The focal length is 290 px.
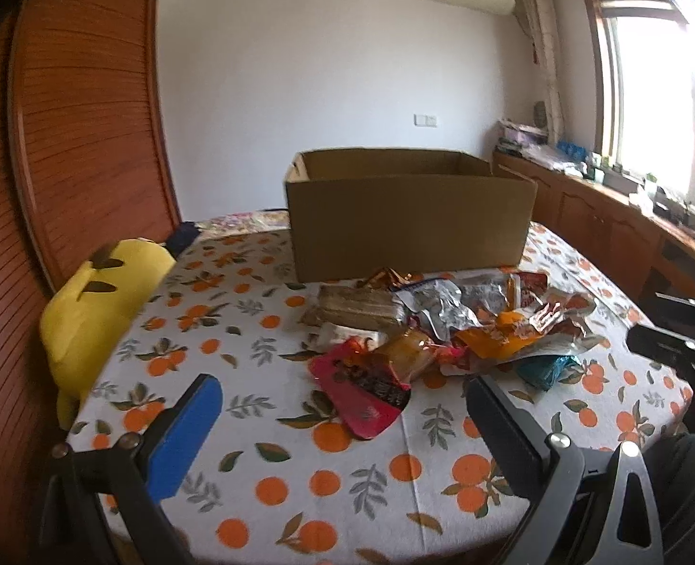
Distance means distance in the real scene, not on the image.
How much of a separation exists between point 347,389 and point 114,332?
1.554ft

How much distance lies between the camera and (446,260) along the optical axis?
0.349 m

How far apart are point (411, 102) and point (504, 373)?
82.63 inches

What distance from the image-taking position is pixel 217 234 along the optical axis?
1100 mm

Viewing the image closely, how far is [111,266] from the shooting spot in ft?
1.541

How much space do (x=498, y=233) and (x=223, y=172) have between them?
2.065 m

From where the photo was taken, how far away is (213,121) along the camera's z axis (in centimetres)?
169.5

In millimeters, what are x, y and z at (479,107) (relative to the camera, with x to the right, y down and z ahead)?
(1016, -1354, 1804)

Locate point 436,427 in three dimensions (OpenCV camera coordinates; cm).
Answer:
(6.3, 10.2, 18.4)

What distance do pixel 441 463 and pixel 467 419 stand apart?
42 mm

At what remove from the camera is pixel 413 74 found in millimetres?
1667

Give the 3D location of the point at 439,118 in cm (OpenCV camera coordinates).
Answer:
(68.0, -121.3, 185.3)

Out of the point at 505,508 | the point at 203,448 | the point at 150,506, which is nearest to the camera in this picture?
the point at 150,506

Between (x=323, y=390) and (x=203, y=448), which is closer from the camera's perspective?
(x=203, y=448)

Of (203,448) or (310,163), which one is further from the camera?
(310,163)

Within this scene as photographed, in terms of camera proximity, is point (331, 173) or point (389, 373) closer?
point (389, 373)

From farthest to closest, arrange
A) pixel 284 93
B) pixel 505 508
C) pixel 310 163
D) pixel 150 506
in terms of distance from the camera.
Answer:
pixel 284 93, pixel 310 163, pixel 505 508, pixel 150 506

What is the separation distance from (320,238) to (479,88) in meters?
2.267

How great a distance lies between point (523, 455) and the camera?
0.061 m

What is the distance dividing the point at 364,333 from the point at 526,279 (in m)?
0.212

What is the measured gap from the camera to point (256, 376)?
0.759 ft

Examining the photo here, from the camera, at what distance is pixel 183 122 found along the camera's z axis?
1.655 metres

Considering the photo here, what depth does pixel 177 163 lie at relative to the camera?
5.934 feet
